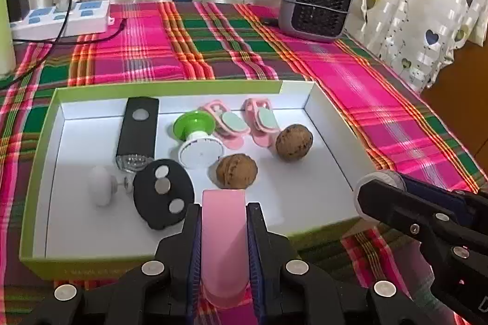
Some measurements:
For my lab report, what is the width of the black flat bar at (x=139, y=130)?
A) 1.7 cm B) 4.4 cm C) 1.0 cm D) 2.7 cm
D) 2.7 cm
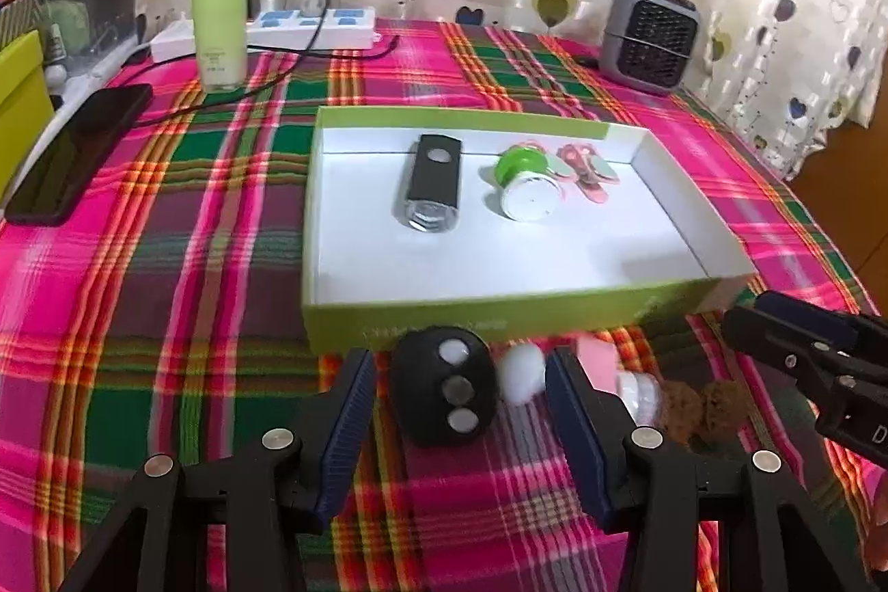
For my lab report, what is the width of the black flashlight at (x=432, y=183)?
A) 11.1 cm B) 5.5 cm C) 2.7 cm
C) 2.7 cm
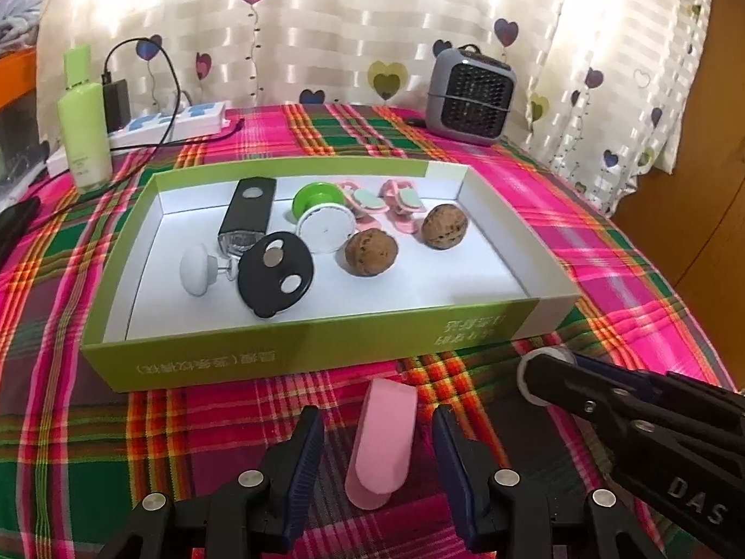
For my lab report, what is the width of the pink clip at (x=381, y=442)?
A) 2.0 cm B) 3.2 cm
A) 2.0 cm
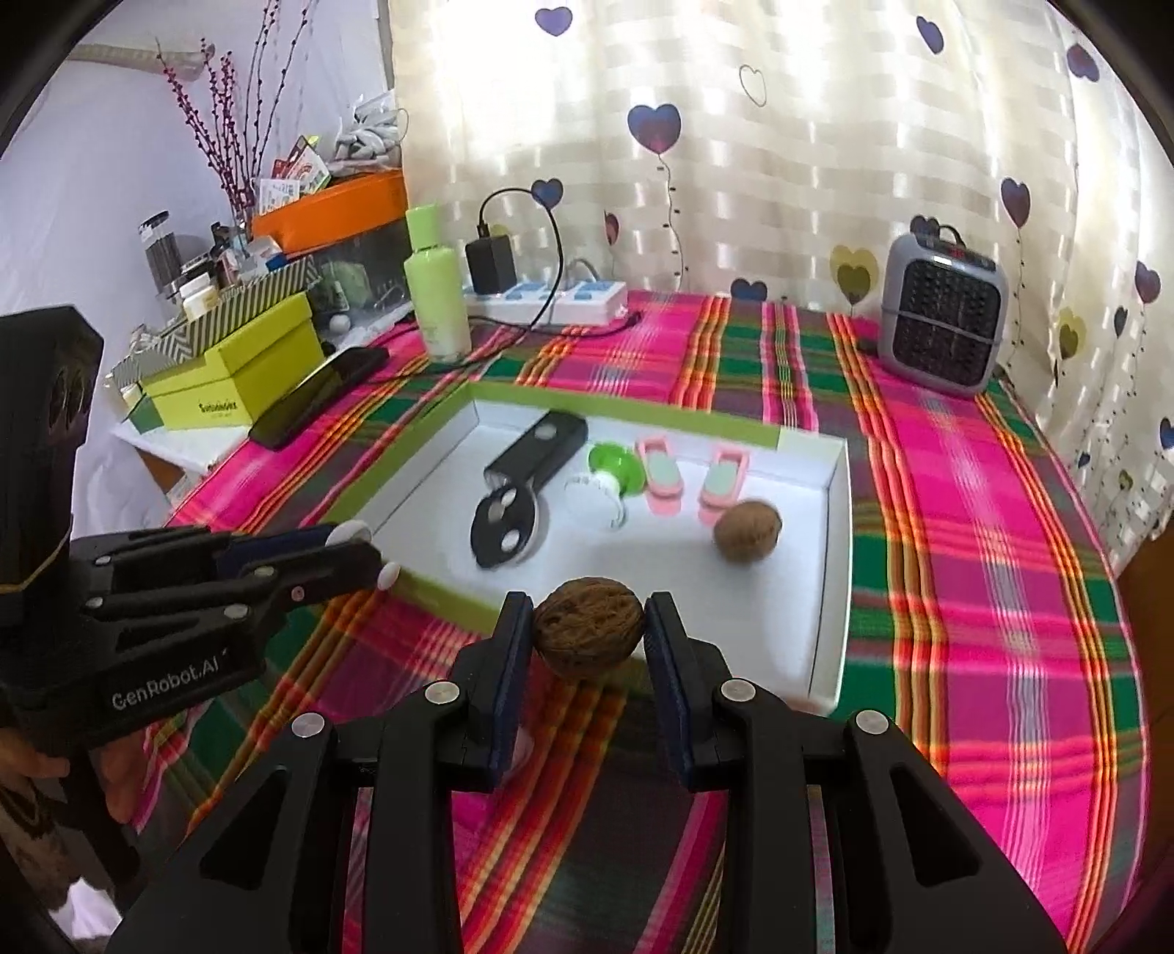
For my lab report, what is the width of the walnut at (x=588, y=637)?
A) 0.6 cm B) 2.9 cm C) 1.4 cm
B) 2.9 cm
